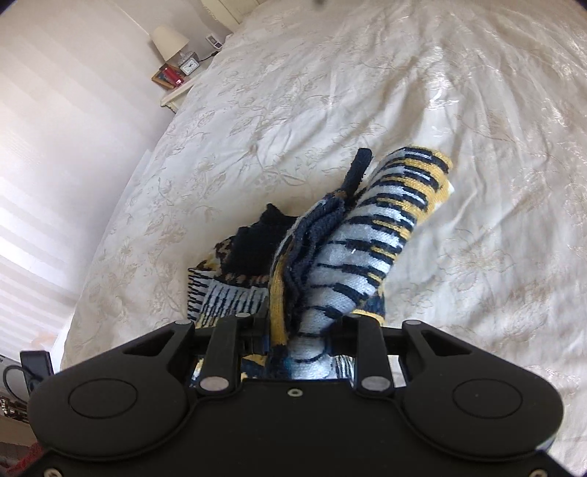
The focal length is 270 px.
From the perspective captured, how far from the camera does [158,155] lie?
2.287 ft

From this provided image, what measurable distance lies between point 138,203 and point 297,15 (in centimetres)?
84.9

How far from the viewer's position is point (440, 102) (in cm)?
30.2

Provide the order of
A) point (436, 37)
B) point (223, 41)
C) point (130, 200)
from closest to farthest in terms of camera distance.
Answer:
point (436, 37), point (130, 200), point (223, 41)

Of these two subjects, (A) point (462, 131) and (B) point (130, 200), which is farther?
(B) point (130, 200)

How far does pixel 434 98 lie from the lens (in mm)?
306

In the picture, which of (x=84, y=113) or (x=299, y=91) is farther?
(x=84, y=113)

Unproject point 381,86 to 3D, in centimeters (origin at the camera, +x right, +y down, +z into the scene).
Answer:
(14.1, -26.0, 39.1)

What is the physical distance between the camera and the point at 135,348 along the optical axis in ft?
0.229

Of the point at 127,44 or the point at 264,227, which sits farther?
the point at 127,44

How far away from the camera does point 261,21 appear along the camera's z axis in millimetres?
874

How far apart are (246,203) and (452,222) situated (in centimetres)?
28.6

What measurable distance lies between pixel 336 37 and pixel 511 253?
0.641 meters

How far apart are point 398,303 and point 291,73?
55.3 cm

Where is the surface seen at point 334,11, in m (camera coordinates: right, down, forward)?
(0.119, -0.749, 0.649)

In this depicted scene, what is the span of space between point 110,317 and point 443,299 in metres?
0.587

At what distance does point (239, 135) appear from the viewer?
1.703ft

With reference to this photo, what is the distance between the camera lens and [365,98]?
0.394 metres

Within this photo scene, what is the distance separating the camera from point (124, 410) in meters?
0.041

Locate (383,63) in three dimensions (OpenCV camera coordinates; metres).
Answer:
(0.163, -0.335, 0.417)

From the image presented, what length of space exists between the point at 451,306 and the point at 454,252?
0.051 meters

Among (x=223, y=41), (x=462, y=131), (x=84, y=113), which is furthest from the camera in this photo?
(x=223, y=41)

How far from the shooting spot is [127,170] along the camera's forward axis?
131.3 cm
